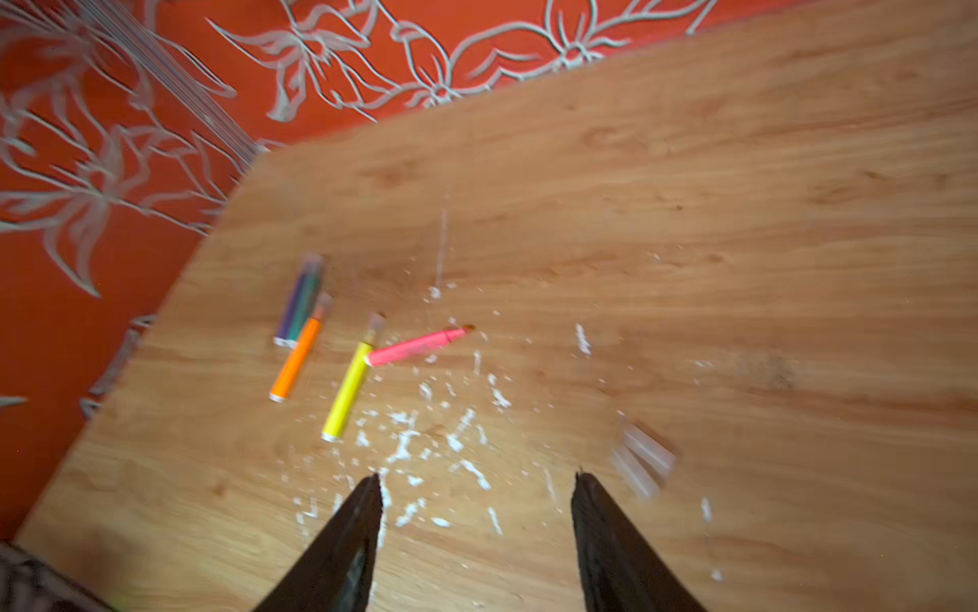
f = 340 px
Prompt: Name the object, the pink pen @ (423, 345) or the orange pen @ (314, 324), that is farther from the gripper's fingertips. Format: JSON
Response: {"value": "orange pen"}

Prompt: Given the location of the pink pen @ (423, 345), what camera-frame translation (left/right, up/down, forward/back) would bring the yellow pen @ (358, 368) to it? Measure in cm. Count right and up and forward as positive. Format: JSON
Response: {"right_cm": 7.4, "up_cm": 2.6, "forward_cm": -1.5}

